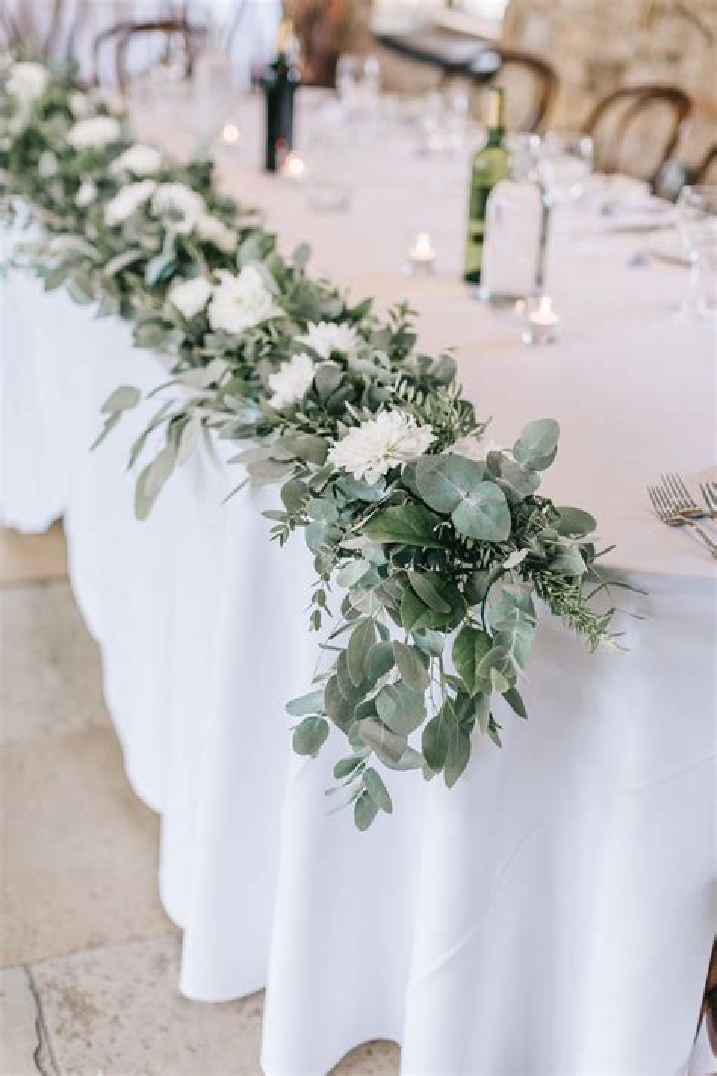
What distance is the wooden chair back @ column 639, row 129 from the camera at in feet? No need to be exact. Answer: 16
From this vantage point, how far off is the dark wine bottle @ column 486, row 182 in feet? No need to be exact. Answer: 9
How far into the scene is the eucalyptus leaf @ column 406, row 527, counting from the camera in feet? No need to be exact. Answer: 7
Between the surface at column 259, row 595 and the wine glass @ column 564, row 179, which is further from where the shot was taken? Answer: wine glass @ column 564, row 179
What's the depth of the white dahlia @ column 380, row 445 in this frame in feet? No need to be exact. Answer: 7
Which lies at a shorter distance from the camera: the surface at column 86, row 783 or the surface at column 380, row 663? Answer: surface at column 380, row 663
